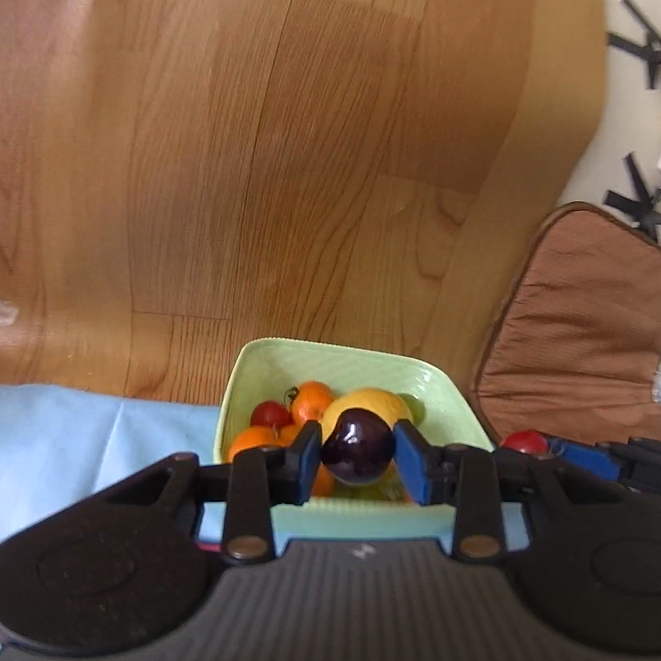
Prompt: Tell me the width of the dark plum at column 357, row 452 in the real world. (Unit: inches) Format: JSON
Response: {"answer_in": 1.0}

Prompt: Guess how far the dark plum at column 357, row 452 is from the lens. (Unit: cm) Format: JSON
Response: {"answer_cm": 14.4}

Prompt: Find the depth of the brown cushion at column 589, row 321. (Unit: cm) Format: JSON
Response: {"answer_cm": 39.1}

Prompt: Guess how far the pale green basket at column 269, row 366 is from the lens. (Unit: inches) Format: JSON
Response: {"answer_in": 12.2}

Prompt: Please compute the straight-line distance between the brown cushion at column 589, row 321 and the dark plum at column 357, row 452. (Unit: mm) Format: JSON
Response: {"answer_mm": 362}

